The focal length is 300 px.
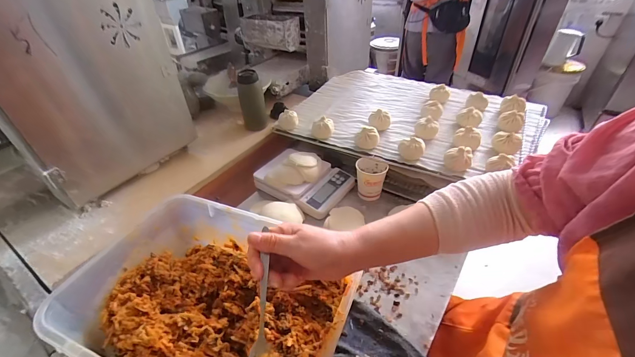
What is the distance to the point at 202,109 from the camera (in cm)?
101.3

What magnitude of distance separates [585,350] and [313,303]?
0.316 metres

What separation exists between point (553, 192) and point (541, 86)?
231.0 centimetres

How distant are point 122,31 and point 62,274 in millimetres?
475

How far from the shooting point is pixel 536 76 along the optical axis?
198.1 cm

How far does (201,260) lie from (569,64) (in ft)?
8.594

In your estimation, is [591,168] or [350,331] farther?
[350,331]

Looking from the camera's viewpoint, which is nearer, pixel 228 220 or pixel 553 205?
pixel 553 205

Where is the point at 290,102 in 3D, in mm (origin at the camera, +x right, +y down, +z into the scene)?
(-94, -265, 1035)

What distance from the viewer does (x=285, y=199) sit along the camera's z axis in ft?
2.317

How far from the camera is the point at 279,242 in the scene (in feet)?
1.063

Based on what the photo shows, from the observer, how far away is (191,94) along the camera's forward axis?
95.0 centimetres

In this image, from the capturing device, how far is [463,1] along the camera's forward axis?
1.554 metres

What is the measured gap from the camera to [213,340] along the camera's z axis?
0.414 metres

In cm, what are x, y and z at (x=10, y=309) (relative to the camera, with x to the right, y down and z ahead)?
(-51.3, 21.9, 48.5)

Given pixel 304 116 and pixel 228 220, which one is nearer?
pixel 228 220

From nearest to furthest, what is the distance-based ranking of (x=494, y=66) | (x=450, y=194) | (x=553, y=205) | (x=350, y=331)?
1. (x=553, y=205)
2. (x=450, y=194)
3. (x=350, y=331)
4. (x=494, y=66)

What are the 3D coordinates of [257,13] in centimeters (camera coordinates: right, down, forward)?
(-23.4, -63.8, 114.7)

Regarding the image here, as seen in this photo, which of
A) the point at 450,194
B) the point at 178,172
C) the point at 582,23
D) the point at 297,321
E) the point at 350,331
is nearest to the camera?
the point at 450,194

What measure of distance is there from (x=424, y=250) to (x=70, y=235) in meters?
0.678

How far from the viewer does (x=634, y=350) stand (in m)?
0.184

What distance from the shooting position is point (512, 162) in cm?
59.0

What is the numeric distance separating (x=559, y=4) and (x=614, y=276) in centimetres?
202.5
